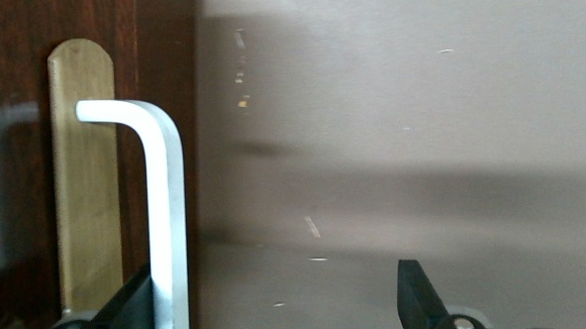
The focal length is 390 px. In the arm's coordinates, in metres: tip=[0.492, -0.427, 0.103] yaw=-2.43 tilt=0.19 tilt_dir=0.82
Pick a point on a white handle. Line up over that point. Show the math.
White handle: pixel (150, 122)
Where the gripper would land: (323, 193)
Gap right in the image ≈ -0.035 m
Gap up in the image ≈ 0.066 m
Image right, in the arm's axes = (cos(yaw), sin(yaw)) = (cos(-2.43), sin(-2.43)) = (-0.757, -0.653)
Image up, in the arm's axes = (-sin(yaw), cos(yaw)) = (0.653, -0.757)
Move = gap right × image right + gap up × image up = -0.035 × (-0.757, -0.653) + 0.066 × (0.653, -0.757) = (0.070, -0.027) m
Goal = tip + move = (0.492, -0.427) + (0.070, -0.027) = (0.562, -0.454) m
Length of the move = √(0.070² + (-0.027)²) = 0.075 m
Lined up already (within 0.02 m)? 0.075 ≥ 0.02, so no
